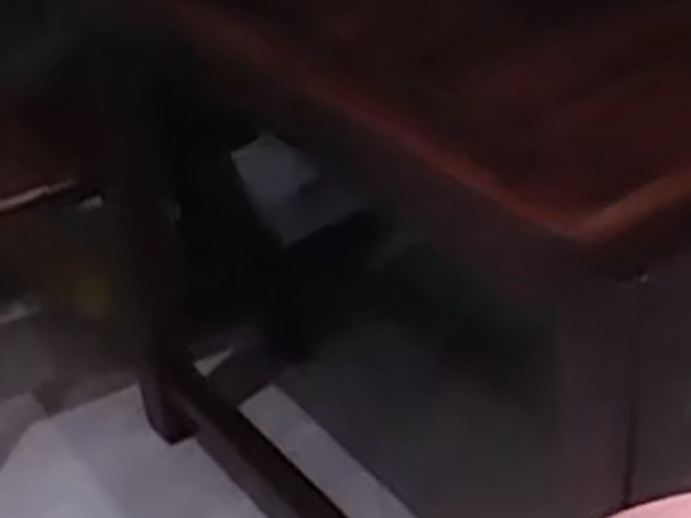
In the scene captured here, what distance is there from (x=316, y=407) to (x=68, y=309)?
27.9 centimetres

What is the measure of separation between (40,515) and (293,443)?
0.228 meters

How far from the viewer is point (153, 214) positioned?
3.569ft

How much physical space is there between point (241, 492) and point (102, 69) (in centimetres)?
35.4

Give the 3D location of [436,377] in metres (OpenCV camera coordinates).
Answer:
(0.078, 0.101, 1.066)

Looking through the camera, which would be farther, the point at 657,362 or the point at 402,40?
the point at 657,362

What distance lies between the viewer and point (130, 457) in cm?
107.1

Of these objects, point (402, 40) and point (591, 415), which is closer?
point (402, 40)

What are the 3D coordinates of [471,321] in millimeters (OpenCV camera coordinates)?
(102, 51, 1020)

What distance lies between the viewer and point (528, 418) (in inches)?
41.28

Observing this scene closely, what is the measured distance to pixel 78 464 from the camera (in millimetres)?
1072

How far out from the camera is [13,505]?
3.464ft

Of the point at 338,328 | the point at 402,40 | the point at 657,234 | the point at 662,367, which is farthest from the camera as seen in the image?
the point at 338,328

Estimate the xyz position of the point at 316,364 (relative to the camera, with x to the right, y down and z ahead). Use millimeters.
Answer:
(-26, 94, 1114)

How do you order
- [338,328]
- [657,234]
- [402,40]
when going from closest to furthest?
1. [657,234]
2. [402,40]
3. [338,328]

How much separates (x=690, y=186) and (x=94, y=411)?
28.77 inches

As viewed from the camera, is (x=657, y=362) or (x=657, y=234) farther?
(x=657, y=362)

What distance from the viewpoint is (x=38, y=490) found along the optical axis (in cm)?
106.0

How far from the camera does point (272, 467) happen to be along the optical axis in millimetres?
907

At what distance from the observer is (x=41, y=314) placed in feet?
3.973

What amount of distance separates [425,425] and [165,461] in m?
0.229

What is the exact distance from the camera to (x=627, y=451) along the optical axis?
100.9cm

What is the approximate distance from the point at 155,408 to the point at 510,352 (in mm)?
308
